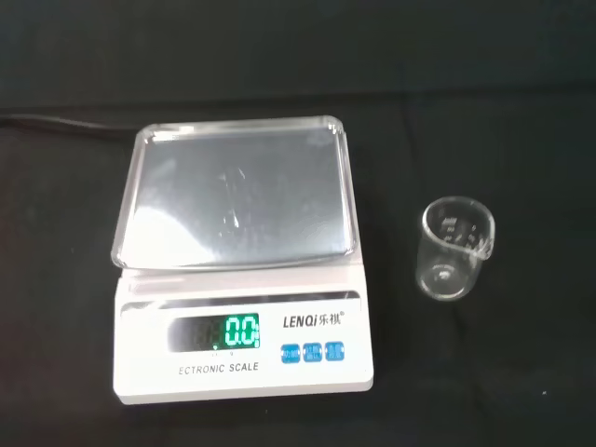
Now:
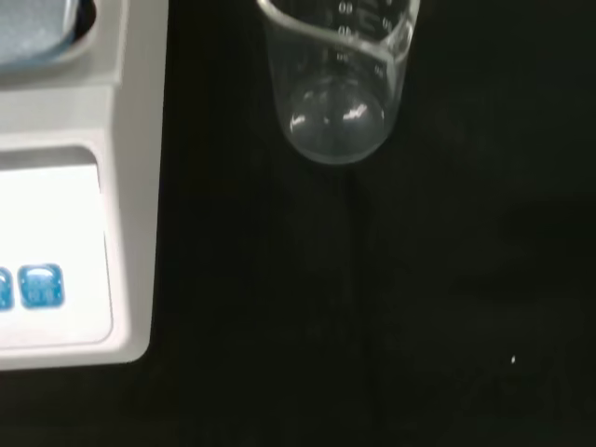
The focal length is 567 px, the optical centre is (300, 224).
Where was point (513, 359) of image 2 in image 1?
[544, 392]
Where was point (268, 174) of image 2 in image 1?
[411, 304]
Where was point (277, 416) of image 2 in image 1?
[435, 418]
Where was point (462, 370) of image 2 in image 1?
[519, 398]
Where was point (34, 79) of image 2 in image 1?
[329, 262]
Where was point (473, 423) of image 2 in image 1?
[527, 421]
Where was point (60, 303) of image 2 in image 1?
[343, 358]
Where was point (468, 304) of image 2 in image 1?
[519, 368]
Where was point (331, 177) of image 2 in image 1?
[443, 306]
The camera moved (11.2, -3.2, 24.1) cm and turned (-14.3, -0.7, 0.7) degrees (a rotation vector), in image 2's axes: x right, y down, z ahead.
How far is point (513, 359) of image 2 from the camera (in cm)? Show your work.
Match in image 1: (544, 392)
Lens distortion: small
Without the rotation = (544, 392) rotated by (14.3, 0.7, -0.7) degrees = (543, 243)
Shift in y = 243 − 359 = -116 px
Pixels from centre = 243 − 224 = 19 px
Depth = (focal length × move down − pixels from centre × move ahead) / shift = (567 × (-3.2) − 19 × 24.1) / (-116) = (-1814.4 − 457.9) / (-116) = -2272.3 / (-116) = 19.6 cm
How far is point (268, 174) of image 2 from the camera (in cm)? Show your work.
Match in image 1: (411, 304)
Lens distortion: small
Without the rotation = (411, 304) rotated by (14.3, 0.7, -0.7) degrees = (418, 160)
Shift in x = 418 − 268 = 150 px
Pixels from centre = 418 − 300 = 118 px
Depth = (focal length × move right − pixels from centre × move ahead) / shift = (567 × 11.2 − 118 × 24.1) / 150 = (6350.4 − 2843.8) / 150 = 3506.6 / 150 = 23.4 cm
